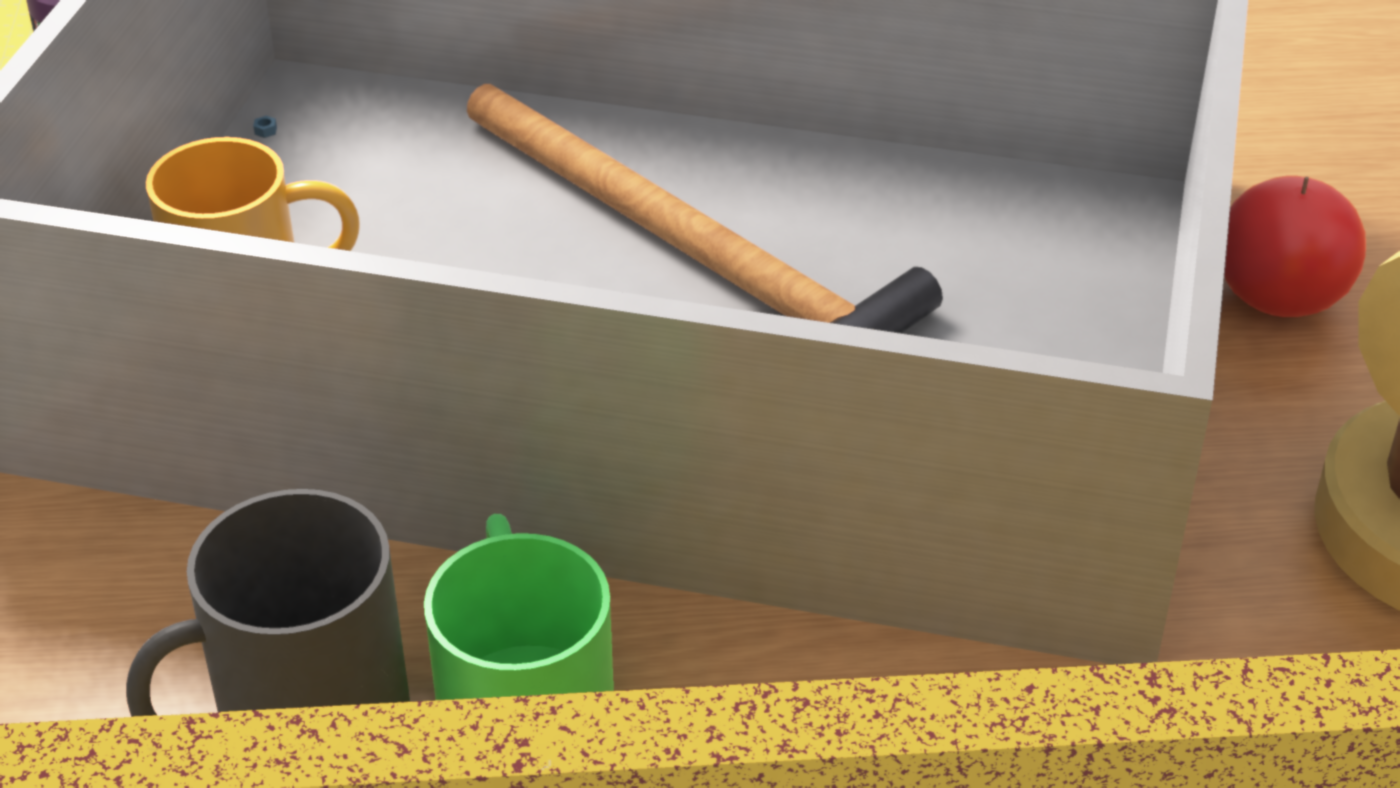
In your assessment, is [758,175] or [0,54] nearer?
[758,175]

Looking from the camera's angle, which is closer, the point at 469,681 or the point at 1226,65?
the point at 469,681

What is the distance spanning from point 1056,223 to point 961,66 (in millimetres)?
108

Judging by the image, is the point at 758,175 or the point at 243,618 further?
the point at 758,175

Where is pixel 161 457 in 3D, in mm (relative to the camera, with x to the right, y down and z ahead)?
(-266, 31, 1076)

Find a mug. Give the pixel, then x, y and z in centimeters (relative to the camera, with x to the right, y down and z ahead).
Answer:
(518, 619), at (-8.4, 10.4, 100.7)

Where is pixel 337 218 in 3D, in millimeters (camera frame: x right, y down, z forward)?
(-211, -102, 1267)

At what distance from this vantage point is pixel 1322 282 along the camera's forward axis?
1161 millimetres

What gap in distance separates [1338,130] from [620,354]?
23.19 inches

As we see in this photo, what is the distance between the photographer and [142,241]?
3.221 feet

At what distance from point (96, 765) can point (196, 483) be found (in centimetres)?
67.1

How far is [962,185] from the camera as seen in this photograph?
1.291 meters

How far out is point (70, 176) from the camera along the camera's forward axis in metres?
1.144

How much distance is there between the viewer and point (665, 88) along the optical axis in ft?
4.386

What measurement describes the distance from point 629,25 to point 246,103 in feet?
0.810

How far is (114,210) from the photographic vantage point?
120.1 cm

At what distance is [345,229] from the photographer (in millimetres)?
1190

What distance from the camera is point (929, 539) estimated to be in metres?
0.990
